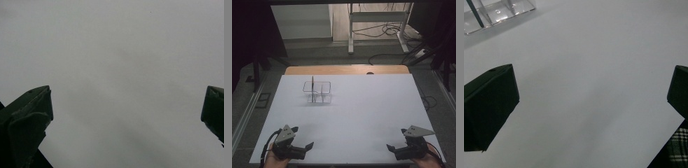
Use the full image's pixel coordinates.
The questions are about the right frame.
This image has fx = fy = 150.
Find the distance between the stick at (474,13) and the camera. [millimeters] 228
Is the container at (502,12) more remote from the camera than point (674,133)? yes
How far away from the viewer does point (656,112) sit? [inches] 7.2
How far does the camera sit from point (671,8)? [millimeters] 307
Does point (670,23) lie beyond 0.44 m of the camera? no
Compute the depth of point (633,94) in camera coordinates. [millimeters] 197
